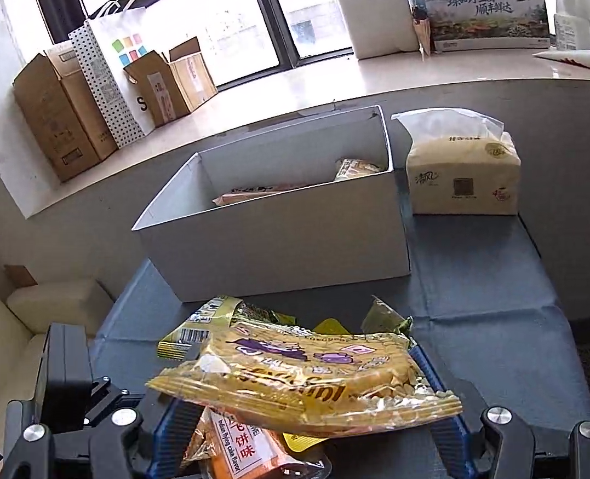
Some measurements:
spatial distance the point at <333, 22> to the point at <483, 323> (inches) ... 37.5
front-most of the point at <333, 22>, the point at <521, 67> ... point at <521, 67>
depth reading for the point at <515, 266> (inches) ... 11.3
range to the point at <483, 323> (inches) ... 10.1
the point at <273, 42> distance from lens (inches) ... 35.8
farther of the point at <199, 334> and the point at <89, 313> ... point at <89, 313>
